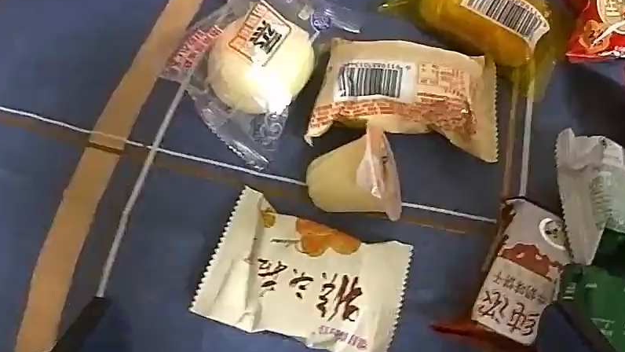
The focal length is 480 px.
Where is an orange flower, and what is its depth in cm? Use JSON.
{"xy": [325, 237], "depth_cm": 22.1}
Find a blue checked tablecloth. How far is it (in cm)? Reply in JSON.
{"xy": [59, 2], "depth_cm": 32.6}
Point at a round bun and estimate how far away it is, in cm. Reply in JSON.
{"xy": [259, 61], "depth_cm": 23.5}
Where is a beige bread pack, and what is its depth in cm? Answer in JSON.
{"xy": [404, 97], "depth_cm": 22.6}
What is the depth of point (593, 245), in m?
0.188
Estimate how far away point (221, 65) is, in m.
0.237
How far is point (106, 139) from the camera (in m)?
0.265
